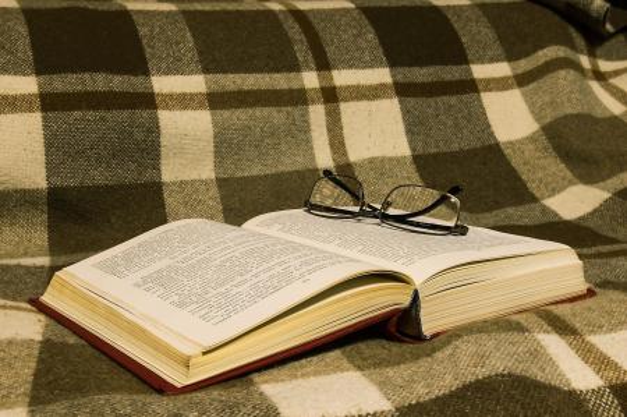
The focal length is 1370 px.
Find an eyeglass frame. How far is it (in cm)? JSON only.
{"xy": [385, 205], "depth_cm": 83.4}
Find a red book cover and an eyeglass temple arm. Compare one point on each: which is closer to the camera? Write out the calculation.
Red book cover: at (211, 380), depth ≈ 65.4 cm
Eyeglass temple arm: at (429, 207), depth ≈ 82.5 cm
Comparison: 65.4 < 82.5
Answer: red book cover
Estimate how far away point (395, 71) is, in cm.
100.2
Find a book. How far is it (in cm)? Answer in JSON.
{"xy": [291, 289], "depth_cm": 67.8}
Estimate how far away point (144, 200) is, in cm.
89.5
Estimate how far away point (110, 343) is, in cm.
70.1
